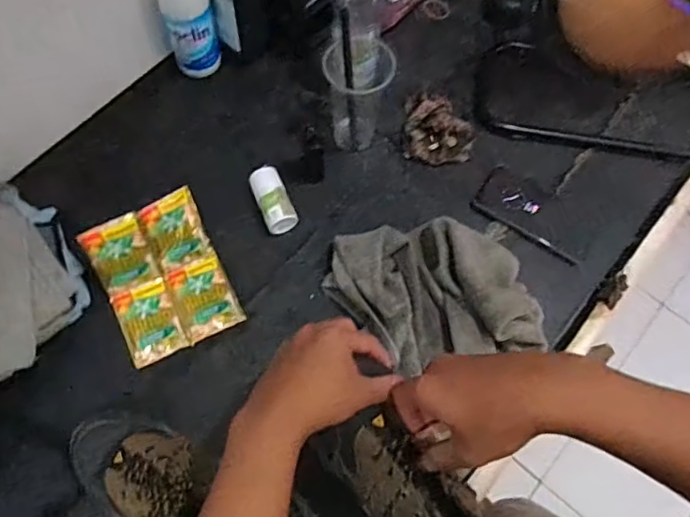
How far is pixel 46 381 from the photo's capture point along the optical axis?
2.138ft

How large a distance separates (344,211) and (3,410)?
0.488m

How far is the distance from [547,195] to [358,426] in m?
0.461

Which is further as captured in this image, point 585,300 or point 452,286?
point 585,300

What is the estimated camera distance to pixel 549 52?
87.6cm

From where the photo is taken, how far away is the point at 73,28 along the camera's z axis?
743 mm

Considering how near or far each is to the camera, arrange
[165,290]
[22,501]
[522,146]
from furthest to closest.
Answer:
[522,146] > [165,290] > [22,501]

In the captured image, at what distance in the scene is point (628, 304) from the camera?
1.511m

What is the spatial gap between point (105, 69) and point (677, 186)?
858 millimetres

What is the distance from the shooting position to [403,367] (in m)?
0.665

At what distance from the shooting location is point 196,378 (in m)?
0.683

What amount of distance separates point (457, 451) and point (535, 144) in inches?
20.90

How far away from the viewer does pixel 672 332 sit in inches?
58.80

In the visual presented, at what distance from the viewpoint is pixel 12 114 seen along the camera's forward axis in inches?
28.78

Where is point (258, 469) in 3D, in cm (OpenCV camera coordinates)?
(-6.3, 15.4, 40.6)

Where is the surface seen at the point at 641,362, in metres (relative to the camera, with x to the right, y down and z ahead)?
(0.760, 0.267, 1.485)

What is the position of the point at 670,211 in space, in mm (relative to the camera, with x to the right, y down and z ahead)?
(490, -71, 876)

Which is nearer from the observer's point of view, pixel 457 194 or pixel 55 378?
pixel 55 378

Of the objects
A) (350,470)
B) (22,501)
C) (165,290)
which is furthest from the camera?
(165,290)

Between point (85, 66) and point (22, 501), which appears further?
point (85, 66)

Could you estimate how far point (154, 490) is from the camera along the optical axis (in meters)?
0.552

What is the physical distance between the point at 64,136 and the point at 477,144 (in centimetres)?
59.8

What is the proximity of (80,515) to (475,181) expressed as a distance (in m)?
0.651
